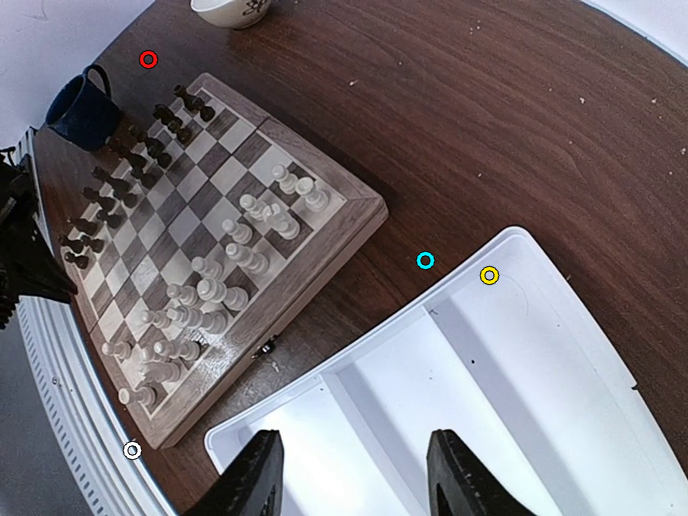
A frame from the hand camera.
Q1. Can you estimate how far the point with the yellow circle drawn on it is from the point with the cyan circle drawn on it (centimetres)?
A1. 5.0 centimetres

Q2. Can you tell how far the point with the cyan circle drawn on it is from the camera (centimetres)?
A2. 26.9 centimetres

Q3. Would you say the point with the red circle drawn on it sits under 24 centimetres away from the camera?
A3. No

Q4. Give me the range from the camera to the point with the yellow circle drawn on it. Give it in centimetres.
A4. 25.0 centimetres

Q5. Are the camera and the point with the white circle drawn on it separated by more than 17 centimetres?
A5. Yes

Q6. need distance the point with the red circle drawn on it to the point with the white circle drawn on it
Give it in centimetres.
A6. 55.4 centimetres

